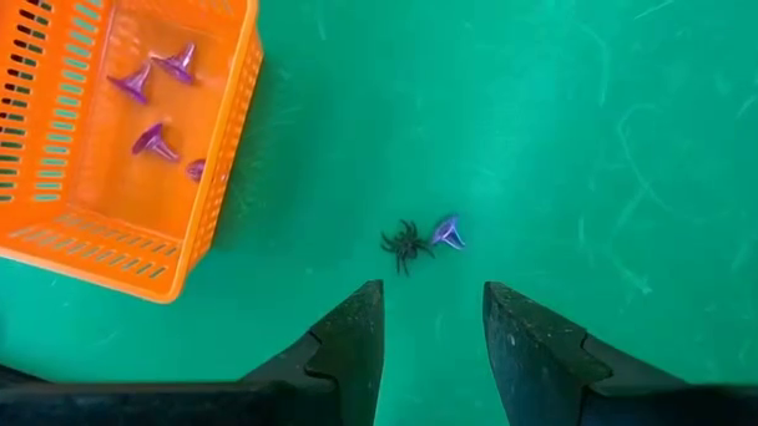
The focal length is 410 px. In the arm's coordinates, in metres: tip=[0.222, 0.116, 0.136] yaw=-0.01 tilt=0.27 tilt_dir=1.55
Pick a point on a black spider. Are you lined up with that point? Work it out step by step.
Black spider: pixel (404, 243)
Spot straight below the gripper: (415, 240)
Error right in the image ≈ -0.007 m
Error up in the image ≈ -0.002 m
Image right, in the arm's axes = (cos(yaw), sin(yaw)) = (cos(-0.01), sin(-0.01)) = (1.000, -0.010)
Image up, in the arm's axes = (-sin(yaw), cos(yaw)) = (0.010, 1.000)
Move = error right × image right + error up × image up = -0.007 × (1.000, -0.010) + (-0.002) × (0.010, 1.000) = (-0.007, -0.002) m
Goal = tip + move = (0.222, 0.116) + (-0.007, -0.002) = (0.215, 0.114) m
Length of the move = √((-0.007)² + (-0.002)²) = 0.007 m
Lined up (within 0.02 m)? 0.007 < 0.02, so yes
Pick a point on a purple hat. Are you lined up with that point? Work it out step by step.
Purple hat: pixel (446, 233)
Spot straight below the gripper: (415, 240)
Error right in the image ≈ 0.018 m
Error up in the image ≈ 0.004 m
Image right, in the arm's axes = (cos(yaw), sin(yaw)) = (cos(-0.01), sin(-0.01)) = (1.000, -0.010)
Image up, in the arm's axes = (-sin(yaw), cos(yaw)) = (0.010, 1.000)
Move = error right × image right + error up × image up = 0.018 × (1.000, -0.010) + 0.004 × (0.010, 1.000) = (0.018, 0.004) m
Goal = tip + move = (0.222, 0.116) + (0.018, 0.004) = (0.240, 0.120) m
Length of the move = √(0.018² + 0.004²) = 0.018 m
Lined up (within 0.02 m)? 0.018 < 0.02, so yes
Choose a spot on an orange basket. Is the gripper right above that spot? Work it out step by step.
Orange basket: pixel (115, 148)
Spot straight below the gripper: (415, 240)
Error right in the image ≈ -0.177 m
Error up in the image ≈ 0.056 m
Image right, in the arm's axes = (cos(yaw), sin(yaw)) = (cos(-0.01), sin(-0.01)) = (1.000, -0.010)
Image up, in the arm's axes = (-sin(yaw), cos(yaw)) = (0.010, 1.000)
Move = error right × image right + error up × image up = -0.177 × (1.000, -0.010) + 0.056 × (0.010, 1.000) = (-0.176, 0.058) m
Goal = tip + move = (0.222, 0.116) + (-0.176, 0.058) = (0.046, 0.174) m
Length of the move = √((-0.176)² + 0.058²) = 0.185 m
Lined up (within 0.02 m)? 0.185 ≥ 0.02, so no
